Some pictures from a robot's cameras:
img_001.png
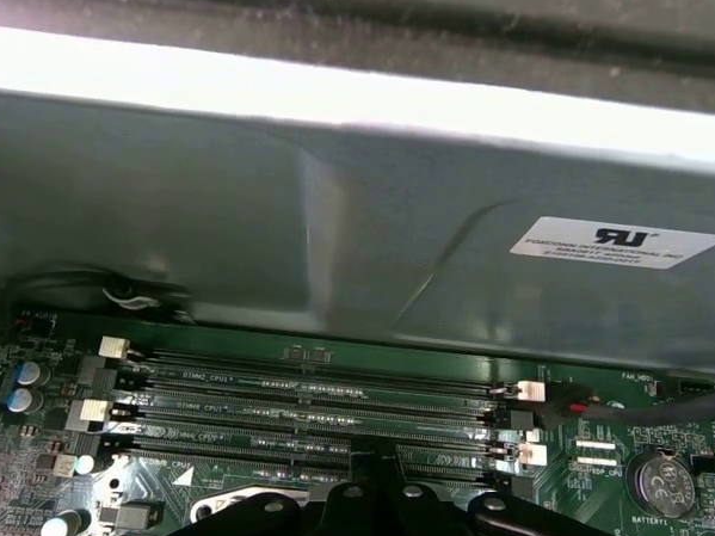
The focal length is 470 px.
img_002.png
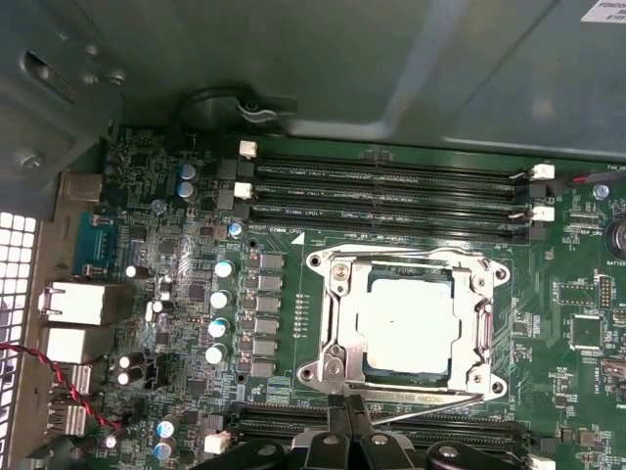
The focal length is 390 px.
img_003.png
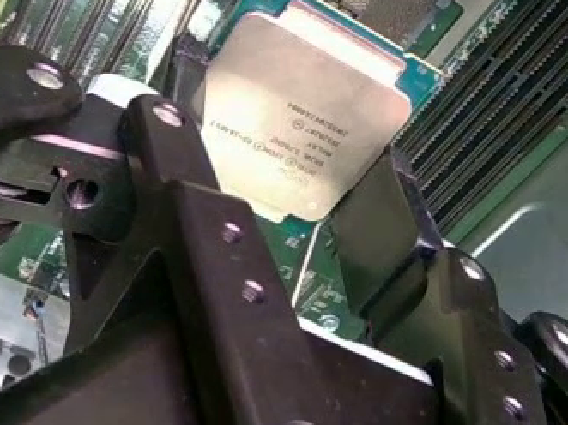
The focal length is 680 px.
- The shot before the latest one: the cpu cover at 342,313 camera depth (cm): 18.7
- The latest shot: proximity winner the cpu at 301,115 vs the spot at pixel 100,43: cpu at 301,115
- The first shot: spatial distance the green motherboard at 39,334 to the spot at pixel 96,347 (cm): 2.1
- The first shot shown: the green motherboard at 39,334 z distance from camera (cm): 17.0
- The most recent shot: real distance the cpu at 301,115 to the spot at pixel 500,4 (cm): 8.5
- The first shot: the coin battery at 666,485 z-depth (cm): 16.6
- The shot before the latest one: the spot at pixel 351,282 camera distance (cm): 18.8
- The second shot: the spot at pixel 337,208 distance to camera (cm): 19.7
